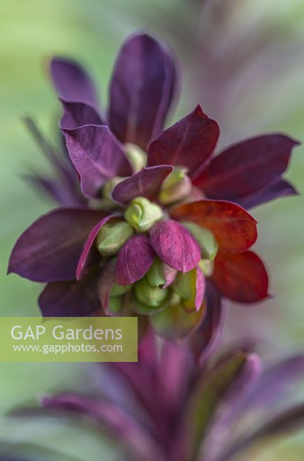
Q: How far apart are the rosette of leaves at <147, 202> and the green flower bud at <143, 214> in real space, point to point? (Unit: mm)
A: Approximately 5 mm
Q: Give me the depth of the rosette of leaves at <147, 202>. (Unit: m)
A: Approximately 0.209 m
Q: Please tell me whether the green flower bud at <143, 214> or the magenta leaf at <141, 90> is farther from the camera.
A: The magenta leaf
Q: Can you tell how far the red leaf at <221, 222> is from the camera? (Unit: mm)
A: Approximately 210 mm
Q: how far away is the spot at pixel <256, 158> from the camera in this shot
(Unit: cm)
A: Approximately 22.0 cm
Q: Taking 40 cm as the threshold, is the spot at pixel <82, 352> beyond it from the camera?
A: No
